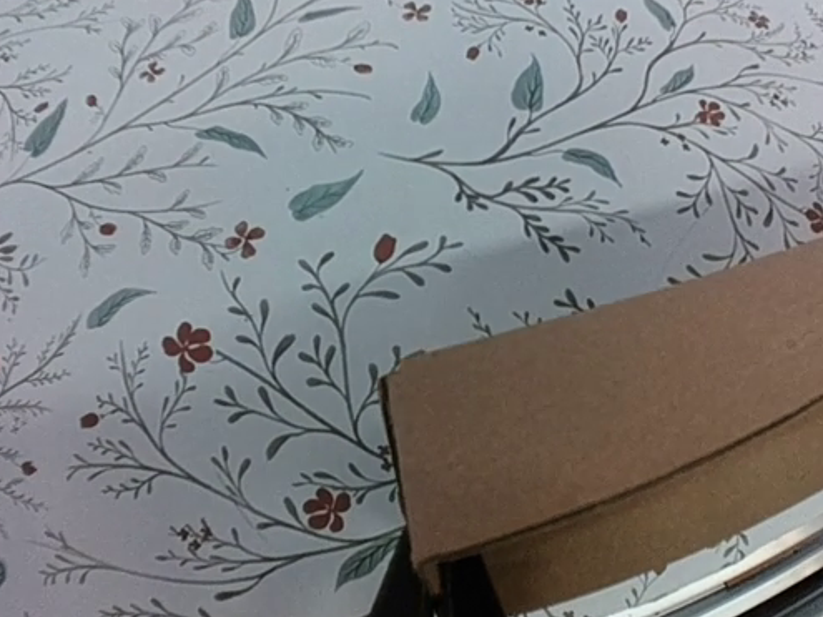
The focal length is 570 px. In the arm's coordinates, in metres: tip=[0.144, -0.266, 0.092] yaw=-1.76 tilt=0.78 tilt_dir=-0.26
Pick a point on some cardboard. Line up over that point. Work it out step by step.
Cardboard: at (591, 448)
Going straight down, the gripper lands at: (437, 549)
Offset right in the image ≈ 0.022 m
Offset up in the image ≈ 0.018 m
Image right, in the arm's axes = (cos(yaw), sin(yaw)) = (cos(-1.76), sin(-1.76)) = (-0.188, -0.982)
Image up, in the arm's axes = (-sin(yaw), cos(yaw)) = (0.982, -0.188)
Move = offset right * image right + offset up * image up = 0.022 * (-0.188, -0.982) + 0.018 * (0.982, -0.188) = (0.014, -0.025) m
Goal = tip + move = (0.144, -0.266) + (0.014, -0.025) = (0.158, -0.291) m
Distance to move = sqrt(0.014^2 + (-0.025)^2) = 0.029 m
Already lined up (within 0.02 m)? 0.029 >= 0.02, so no
